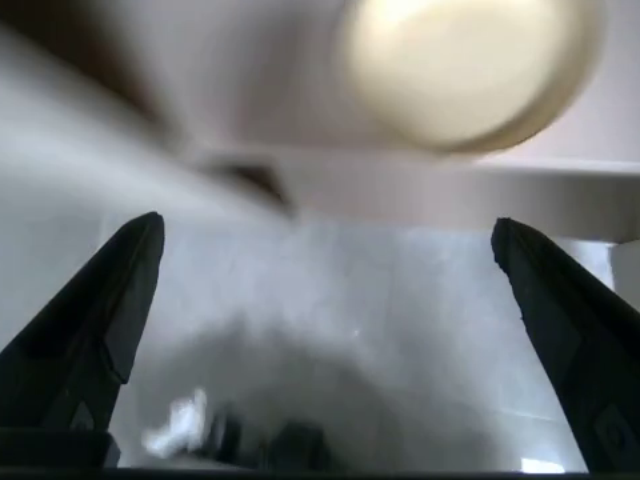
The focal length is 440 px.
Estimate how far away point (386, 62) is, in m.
0.289
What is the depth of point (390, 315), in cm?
67.0
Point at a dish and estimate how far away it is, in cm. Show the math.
Position in the image: (463, 67)
Edge pixels: (346, 77), (587, 77)
Size in pixels = 587 - 346 = 241 px
Actual size ≈ 14.4 cm
Distance = focal length · actual size / size in pixels = 440 · 14.4 / 241 = 26.3 cm
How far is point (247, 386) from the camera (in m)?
0.727
